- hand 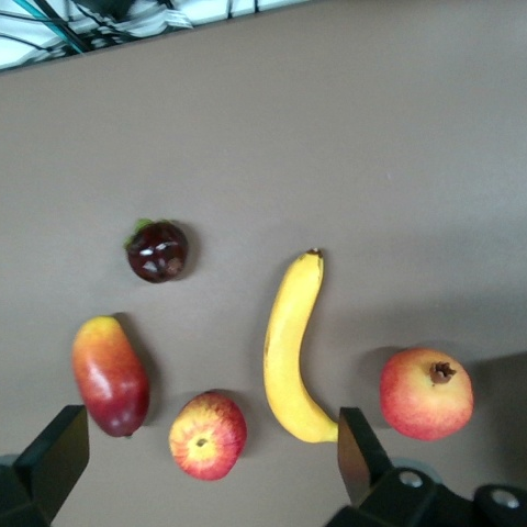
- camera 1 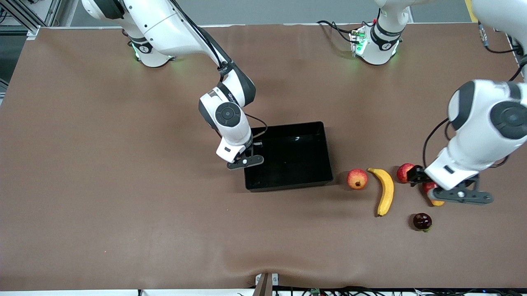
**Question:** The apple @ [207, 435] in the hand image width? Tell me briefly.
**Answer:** About 0.067m.

